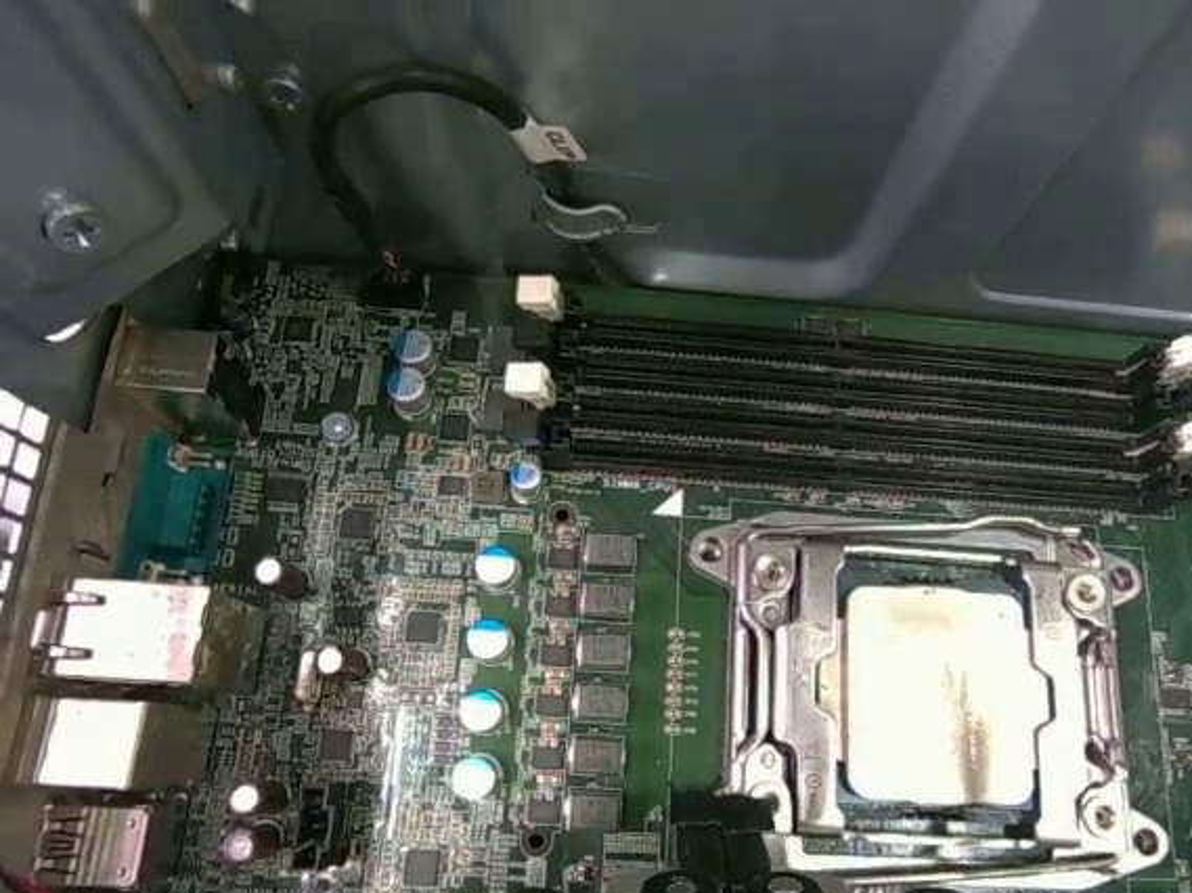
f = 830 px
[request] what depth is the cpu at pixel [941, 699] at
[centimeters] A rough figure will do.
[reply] Roughly 17 centimeters.
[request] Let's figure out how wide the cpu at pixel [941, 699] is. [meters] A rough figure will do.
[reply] Roughly 0.05 meters.
